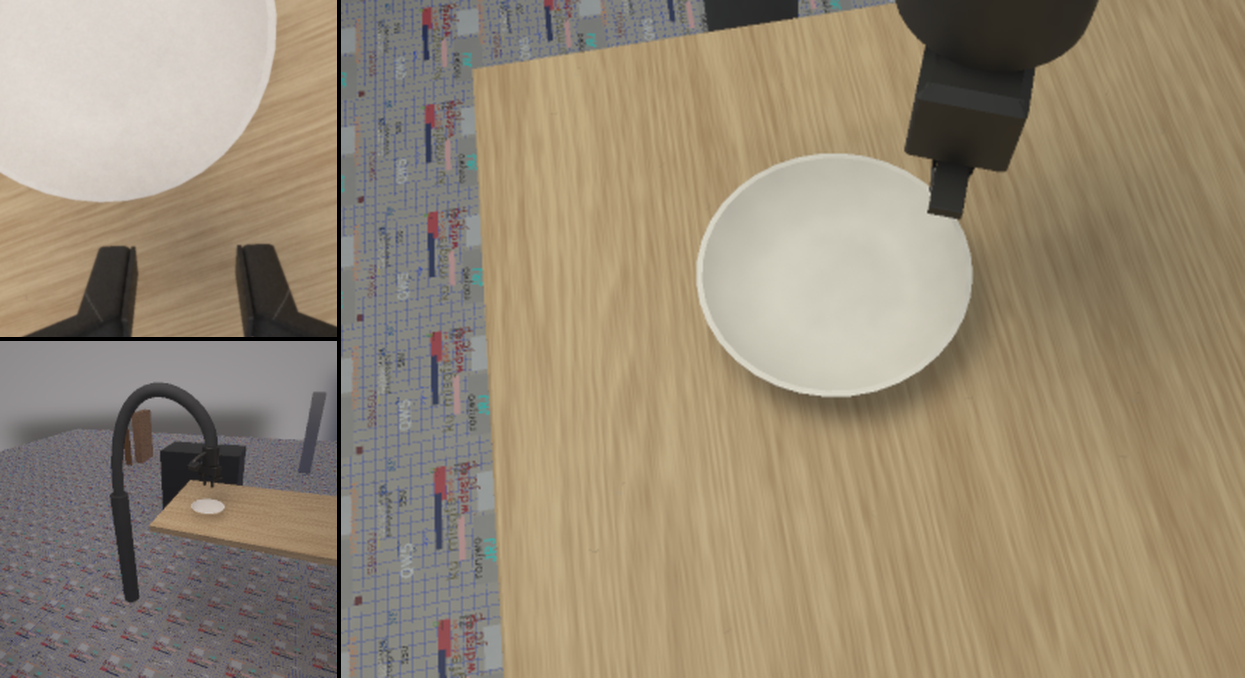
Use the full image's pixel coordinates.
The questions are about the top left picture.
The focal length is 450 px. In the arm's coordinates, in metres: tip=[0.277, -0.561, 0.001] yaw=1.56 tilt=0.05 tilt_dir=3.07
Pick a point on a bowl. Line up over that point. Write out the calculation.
Bowl: pixel (88, 49)
Going straight down, the gripper lands at: (183, 141)
Offset right in the picture ≈ -0.040 m
Offset up in the picture ≈ 0.039 m
Picture right, in the arm's axes = (cos(yaw), sin(yaw)) = (cos(1.56), sin(1.56)) = (0.011, 1.000)
Picture up, in the arm's axes = (-sin(yaw), cos(yaw)) = (-1.000, 0.011)
Move = offset right × picture right + offset up × picture up = -0.040 × (0.011, 1.000) + 0.039 × (-1.000, 0.011) = (-0.039, -0.040) m
Target = tip + move = (0.277, -0.561) + (-0.039, -0.040) = (0.238, -0.601) m
Distance to move = √((-0.039)² + (-0.040)²) = 0.056 m
Already lined up (within 0.02 m)? 0.056 ≥ 0.02, so no
